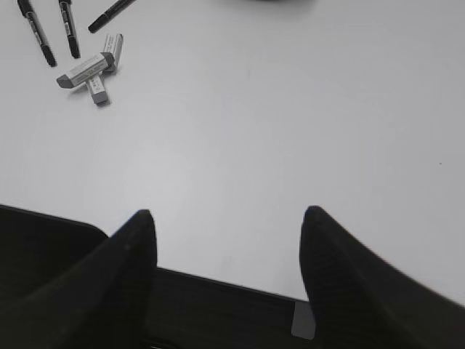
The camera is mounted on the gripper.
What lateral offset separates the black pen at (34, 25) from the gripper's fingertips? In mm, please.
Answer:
Around 234 millimetres to the left.
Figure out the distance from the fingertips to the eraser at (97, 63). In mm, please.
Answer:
About 338 millimetres.
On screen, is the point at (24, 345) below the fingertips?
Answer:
Yes.
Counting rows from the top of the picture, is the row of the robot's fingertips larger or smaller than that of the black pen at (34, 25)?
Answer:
The row number is larger for the robot's fingertips.
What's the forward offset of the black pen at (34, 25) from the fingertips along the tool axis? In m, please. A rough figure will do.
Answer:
0.38 metres more.
